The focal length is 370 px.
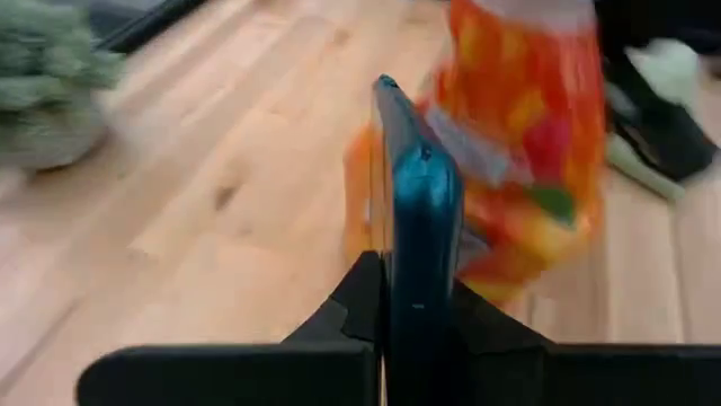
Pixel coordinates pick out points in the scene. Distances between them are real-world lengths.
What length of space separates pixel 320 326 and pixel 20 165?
1.163ft

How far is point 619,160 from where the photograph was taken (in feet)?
1.106

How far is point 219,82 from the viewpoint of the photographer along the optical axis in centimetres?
40.0

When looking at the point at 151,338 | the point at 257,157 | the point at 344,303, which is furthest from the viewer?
the point at 257,157

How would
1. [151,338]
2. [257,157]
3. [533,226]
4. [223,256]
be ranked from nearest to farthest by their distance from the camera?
[533,226] → [151,338] → [223,256] → [257,157]

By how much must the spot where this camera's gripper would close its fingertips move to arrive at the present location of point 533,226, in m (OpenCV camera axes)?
(0.061, -0.011, 0.042)

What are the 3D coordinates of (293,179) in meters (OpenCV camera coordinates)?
(-0.062, -0.024, 0.322)

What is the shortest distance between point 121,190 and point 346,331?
323 millimetres

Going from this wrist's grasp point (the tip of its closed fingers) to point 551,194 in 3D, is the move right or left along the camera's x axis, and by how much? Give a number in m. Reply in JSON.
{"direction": "right", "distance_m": 0.067}

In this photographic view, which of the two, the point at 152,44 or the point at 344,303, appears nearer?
the point at 344,303

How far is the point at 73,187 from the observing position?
30.8cm

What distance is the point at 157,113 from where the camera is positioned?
0.367 m

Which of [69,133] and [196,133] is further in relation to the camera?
[196,133]

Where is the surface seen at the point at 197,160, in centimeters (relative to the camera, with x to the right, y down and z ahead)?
(-15.1, -4.2, 33.1)

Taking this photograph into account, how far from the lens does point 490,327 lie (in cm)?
6.2

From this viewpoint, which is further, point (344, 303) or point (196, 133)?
point (196, 133)

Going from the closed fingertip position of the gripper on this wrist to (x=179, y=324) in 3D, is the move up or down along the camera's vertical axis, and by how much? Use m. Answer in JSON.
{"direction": "down", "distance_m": 0.060}

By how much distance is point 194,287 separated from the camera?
260mm

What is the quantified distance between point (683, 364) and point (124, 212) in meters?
0.344

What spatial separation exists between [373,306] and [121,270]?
26.7 cm

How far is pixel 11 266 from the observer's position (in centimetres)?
26.4

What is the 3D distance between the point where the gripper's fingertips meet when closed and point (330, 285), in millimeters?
163

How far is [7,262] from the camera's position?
266 millimetres

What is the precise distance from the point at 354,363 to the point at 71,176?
38.1 centimetres

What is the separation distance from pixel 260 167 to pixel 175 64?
19.8cm

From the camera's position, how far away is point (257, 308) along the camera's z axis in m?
0.253

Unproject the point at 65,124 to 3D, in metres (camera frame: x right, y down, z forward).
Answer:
(-0.231, -0.064, 0.279)
